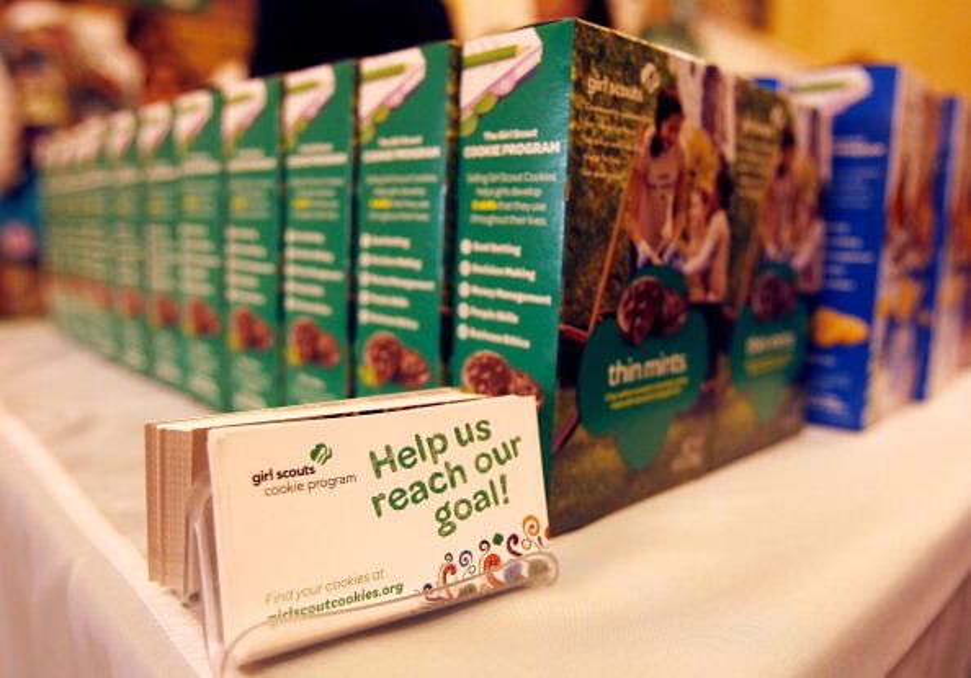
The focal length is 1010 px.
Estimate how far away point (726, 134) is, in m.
0.358
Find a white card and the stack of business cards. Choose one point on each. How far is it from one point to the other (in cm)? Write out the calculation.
White card: at (366, 510), depth ≈ 25.3 cm
Stack of business cards: at (192, 464), depth ≈ 24.7 cm
Offset in the image plane ≈ 4.4 cm
Depth offset = 25.3 - 24.7 = 0.6 cm
Distance = sqrt(offset in the image plane^2 + depth offset^2) = sqrt(4.4^2 + 0.6^2) = 4.4 cm
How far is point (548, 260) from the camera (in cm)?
29.4
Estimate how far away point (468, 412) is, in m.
0.272
